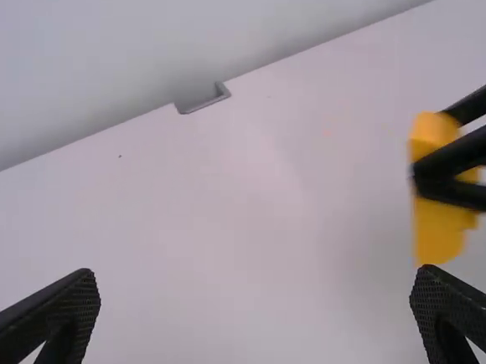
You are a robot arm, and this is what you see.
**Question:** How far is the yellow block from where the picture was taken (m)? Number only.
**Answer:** 0.135

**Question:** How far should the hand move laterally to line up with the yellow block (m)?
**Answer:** right: 0.077

